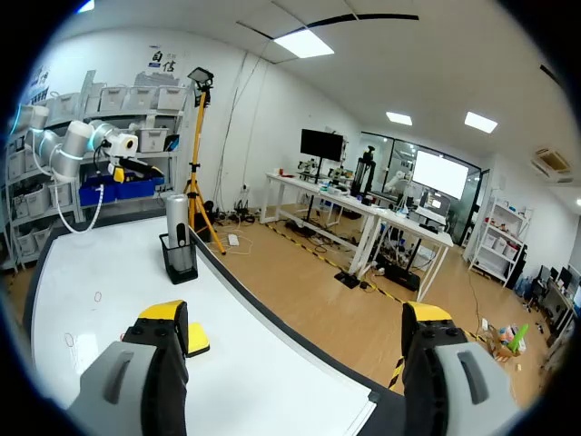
closer: the spot at pixel <437, 134> or the spot at pixel <133, 246>: spot at pixel <133, 246>
closer: the spot at pixel <142, 240> or the spot at pixel <323, 123>: spot at pixel <142, 240>
closer: the spot at pixel <386, 351> or the spot at pixel <162, 158>: spot at pixel <386, 351>
the spot at pixel <148, 197> depth estimate (feet): 4.7
distance from the spot at pixel <323, 123> to the spot at pixel <142, 240> (feet): 14.1
